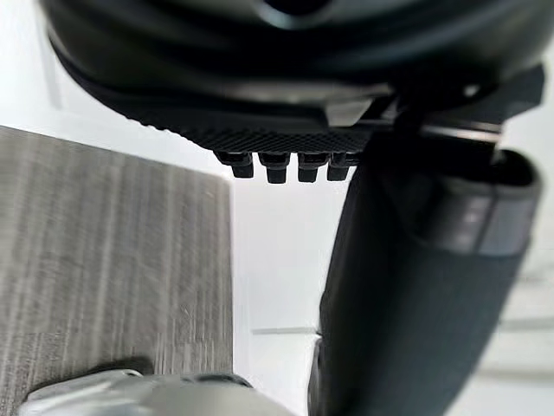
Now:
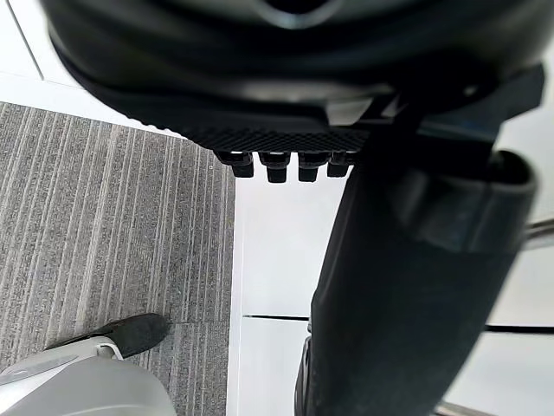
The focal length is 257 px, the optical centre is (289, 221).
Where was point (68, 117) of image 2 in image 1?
[72, 144]
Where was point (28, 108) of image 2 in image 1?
[29, 134]
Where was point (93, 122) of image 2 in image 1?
[97, 150]
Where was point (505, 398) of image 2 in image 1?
[491, 354]
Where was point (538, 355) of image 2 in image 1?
[505, 331]
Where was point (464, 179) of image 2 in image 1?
on the gripper
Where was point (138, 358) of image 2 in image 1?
[153, 378]
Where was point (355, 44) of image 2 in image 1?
on the gripper
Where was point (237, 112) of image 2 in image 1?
on the gripper
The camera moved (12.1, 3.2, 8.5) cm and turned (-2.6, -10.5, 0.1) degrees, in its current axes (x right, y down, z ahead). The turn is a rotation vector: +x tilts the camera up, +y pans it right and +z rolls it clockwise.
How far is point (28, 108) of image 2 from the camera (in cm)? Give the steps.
Same point in image 1: (29, 134)
Lens distortion: too large to triangulate
Depth ≈ 56.5 cm
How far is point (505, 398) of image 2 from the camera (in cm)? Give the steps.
Same point in image 1: (491, 354)
Lens distortion: small
Without the rotation = (491, 354) rotated by (2.6, 10.5, -0.1) degrees = (575, 362)
Disparity in x = 575 - 505 = 70 px
Pixels from centre = 575 - 289 = 286 px
Depth = (focal length · move right - pixels from centre · move ahead) / disparity = (257 · 12.1 - 286 · 8.5) / 70 = (3109.7 - 2431) / 70 = 678.7 / 70 = 9.7 cm
